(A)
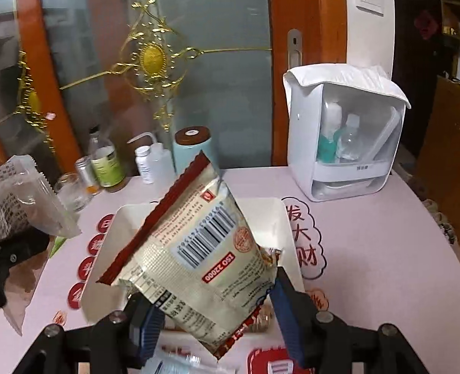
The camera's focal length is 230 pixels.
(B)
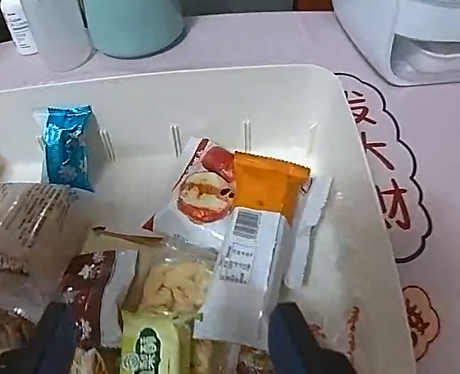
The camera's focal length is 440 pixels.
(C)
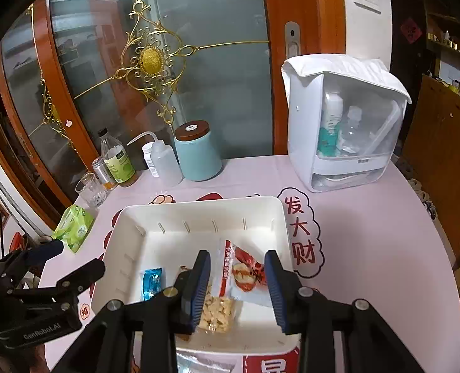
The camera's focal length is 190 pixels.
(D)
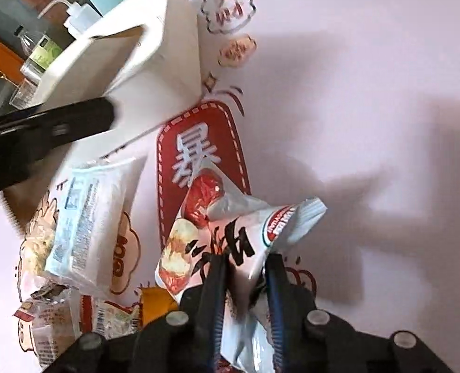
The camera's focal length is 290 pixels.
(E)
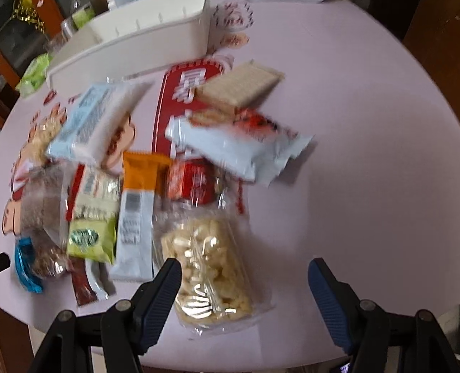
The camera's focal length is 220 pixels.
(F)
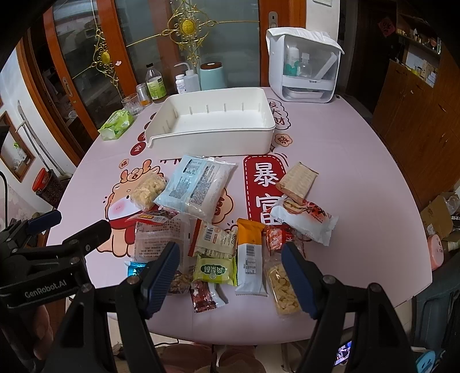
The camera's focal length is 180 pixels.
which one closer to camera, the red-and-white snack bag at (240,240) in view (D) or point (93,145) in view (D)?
The red-and-white snack bag at (240,240) in view (D)
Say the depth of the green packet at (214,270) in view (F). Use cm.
25cm
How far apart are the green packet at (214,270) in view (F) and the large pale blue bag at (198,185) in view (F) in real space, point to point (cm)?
16cm
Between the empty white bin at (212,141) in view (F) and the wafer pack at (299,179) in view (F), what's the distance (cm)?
20cm
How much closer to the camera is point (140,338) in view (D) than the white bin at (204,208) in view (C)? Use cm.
27cm
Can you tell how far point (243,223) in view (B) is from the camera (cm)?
26cm
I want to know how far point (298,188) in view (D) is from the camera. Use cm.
21cm
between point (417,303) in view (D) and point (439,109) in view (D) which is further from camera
Point (439,109) in view (D)
